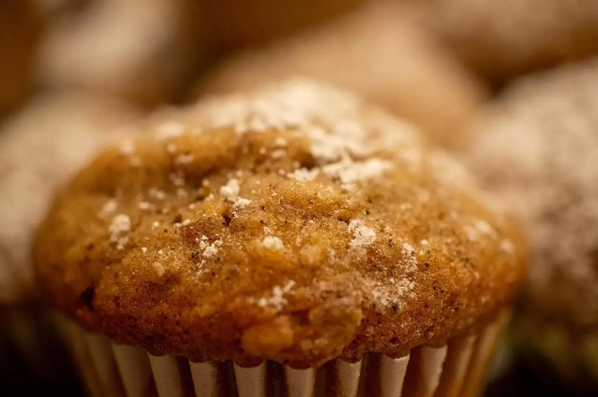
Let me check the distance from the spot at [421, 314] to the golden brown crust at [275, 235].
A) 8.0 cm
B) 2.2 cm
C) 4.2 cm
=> B
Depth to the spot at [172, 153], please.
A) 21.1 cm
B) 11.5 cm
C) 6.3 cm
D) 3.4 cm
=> B
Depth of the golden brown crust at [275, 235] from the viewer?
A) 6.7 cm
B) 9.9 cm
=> B
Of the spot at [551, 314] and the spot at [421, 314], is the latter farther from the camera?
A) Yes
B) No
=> B
